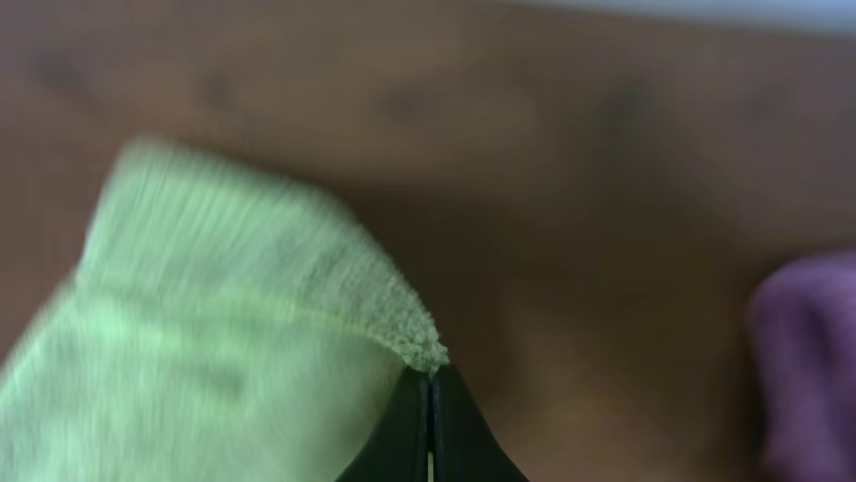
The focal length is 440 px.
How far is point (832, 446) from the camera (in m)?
0.198
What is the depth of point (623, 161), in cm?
25.6
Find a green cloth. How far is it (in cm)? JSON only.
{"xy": [224, 339], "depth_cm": 21.1}
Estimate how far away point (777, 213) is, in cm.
25.1
